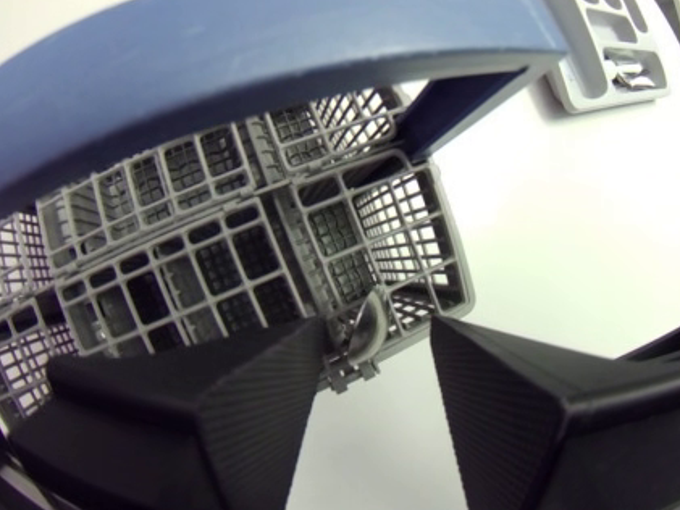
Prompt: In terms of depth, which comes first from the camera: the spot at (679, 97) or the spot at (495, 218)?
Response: spot at (495, 218)

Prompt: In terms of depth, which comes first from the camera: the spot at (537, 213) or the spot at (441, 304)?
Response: spot at (441, 304)

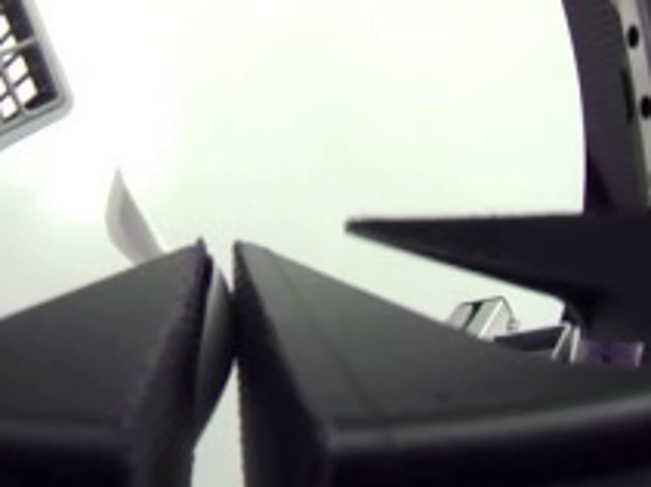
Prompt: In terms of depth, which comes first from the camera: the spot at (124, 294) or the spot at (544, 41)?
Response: spot at (124, 294)

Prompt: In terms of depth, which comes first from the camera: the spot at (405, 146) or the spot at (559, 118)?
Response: spot at (405, 146)

